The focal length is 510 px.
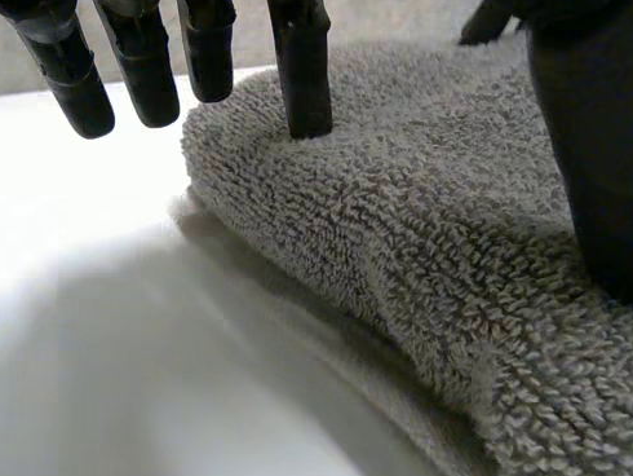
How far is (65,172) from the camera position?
399 millimetres

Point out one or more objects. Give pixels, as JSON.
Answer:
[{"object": "towel", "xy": [435, 270]}]

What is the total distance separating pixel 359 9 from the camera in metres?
0.81

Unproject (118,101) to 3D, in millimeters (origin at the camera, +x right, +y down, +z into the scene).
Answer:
(-217, -149, 556)

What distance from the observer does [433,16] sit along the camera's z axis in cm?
91.2

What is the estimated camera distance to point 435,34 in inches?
36.58

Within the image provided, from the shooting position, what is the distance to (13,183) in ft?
1.25

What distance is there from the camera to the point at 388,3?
33.15 inches

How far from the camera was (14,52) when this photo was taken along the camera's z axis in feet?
1.82

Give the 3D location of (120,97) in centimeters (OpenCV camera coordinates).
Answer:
(-22.0, -15.7, 57.0)

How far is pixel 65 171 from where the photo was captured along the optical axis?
0.40 m
